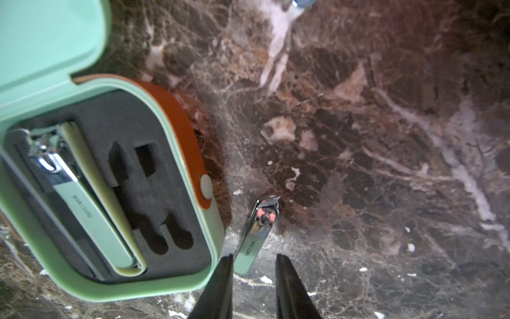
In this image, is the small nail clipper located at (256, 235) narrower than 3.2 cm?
yes

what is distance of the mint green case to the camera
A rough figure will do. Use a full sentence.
The depth of the mint green case is 11 cm.

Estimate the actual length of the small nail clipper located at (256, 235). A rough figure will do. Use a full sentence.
Measured end to end, the small nail clipper located at (256, 235) is approximately 5 cm.

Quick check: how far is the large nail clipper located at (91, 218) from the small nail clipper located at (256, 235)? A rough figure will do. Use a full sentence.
The segment joining the large nail clipper located at (91, 218) and the small nail clipper located at (256, 235) has a length of 9 cm.

